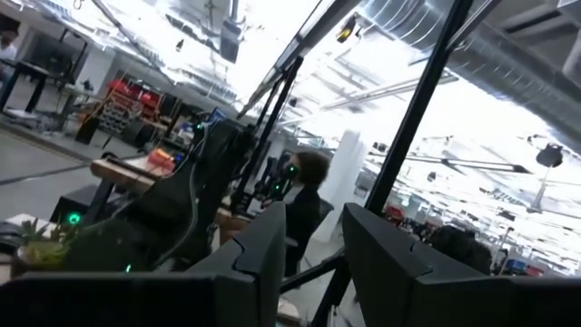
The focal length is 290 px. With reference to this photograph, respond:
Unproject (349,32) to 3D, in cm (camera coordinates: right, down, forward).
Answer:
(56.3, -130.8, 286.5)

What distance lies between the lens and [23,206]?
7.909 feet

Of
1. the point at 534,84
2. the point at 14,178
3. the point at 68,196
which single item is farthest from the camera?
the point at 14,178

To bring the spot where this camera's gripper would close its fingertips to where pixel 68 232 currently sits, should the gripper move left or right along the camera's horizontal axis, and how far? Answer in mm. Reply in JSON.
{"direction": "left", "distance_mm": 423}

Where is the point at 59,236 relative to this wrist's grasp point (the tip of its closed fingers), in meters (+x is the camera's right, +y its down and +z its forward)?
(-0.431, 0.108, 0.416)

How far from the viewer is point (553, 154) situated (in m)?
3.092

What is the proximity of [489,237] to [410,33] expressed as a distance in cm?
352.5

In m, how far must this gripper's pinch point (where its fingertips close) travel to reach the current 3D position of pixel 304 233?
1.930

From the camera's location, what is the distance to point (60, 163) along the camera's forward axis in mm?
3637

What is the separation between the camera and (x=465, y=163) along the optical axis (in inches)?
161.39

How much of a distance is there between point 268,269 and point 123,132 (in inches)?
214.12

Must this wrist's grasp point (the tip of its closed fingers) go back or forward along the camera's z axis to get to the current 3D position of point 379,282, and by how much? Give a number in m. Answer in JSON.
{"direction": "back", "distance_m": 0.037}

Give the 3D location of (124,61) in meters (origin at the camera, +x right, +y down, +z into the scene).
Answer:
(-2.728, -1.703, 4.745)

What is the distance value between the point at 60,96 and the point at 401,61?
503.1 centimetres

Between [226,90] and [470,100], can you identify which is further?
[226,90]

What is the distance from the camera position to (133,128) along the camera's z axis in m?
4.758

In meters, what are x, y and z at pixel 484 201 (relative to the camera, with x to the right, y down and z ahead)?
(2.805, 0.514, 4.261)

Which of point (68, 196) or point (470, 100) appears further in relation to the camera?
point (470, 100)

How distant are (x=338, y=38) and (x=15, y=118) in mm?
4786

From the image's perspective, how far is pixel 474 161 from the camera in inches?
158.20

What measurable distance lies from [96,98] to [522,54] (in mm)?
5446

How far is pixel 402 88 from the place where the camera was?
3385 mm

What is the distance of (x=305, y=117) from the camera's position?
508.1cm

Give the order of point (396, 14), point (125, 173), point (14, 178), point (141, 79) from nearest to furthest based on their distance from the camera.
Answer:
point (125, 173) < point (396, 14) < point (14, 178) < point (141, 79)

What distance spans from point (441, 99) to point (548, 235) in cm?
250.0

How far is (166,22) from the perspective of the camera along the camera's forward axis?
4720mm
